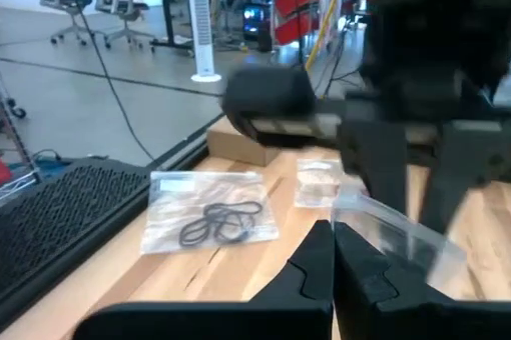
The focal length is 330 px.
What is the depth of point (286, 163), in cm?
56.5
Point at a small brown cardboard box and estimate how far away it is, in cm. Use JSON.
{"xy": [232, 147], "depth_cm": 55.1}
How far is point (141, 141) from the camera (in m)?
2.285
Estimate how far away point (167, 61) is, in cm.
404.6
